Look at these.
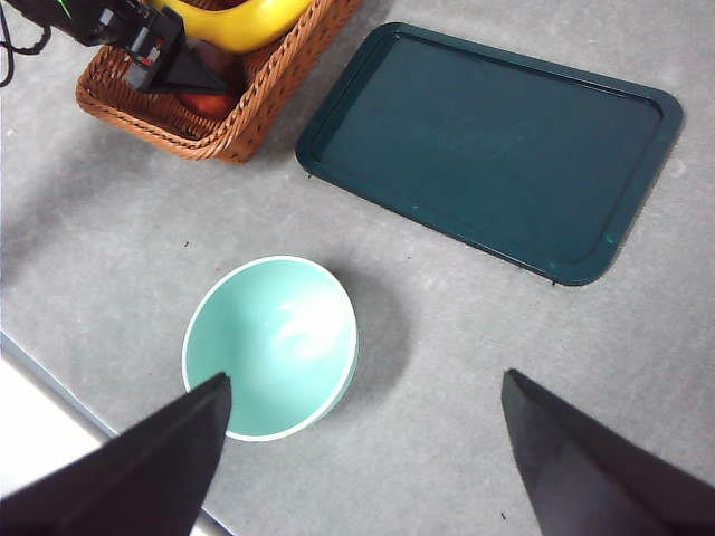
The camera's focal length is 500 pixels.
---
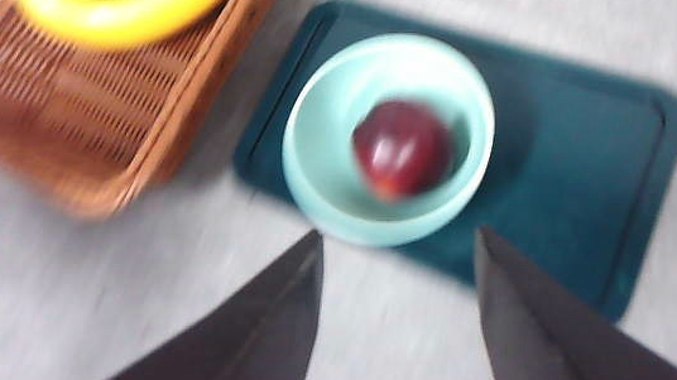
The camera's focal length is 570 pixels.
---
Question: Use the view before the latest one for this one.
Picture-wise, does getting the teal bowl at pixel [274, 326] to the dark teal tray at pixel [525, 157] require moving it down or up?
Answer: up

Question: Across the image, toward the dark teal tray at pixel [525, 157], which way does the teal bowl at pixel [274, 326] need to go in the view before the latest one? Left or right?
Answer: right

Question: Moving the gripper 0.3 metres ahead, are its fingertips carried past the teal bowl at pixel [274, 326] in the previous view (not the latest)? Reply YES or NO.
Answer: YES

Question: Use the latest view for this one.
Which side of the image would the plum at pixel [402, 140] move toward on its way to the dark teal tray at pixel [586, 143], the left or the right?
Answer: right

